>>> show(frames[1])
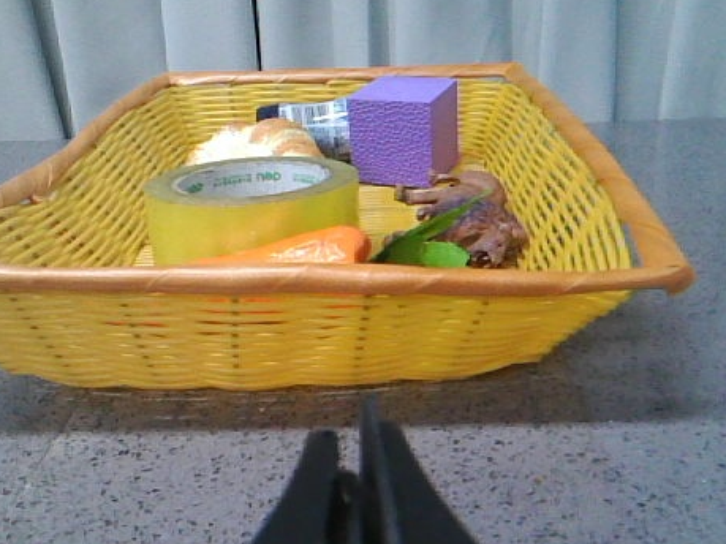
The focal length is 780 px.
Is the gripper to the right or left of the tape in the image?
Right
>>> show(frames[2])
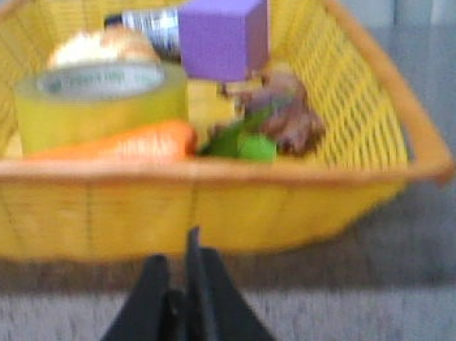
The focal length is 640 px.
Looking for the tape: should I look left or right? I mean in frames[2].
Left
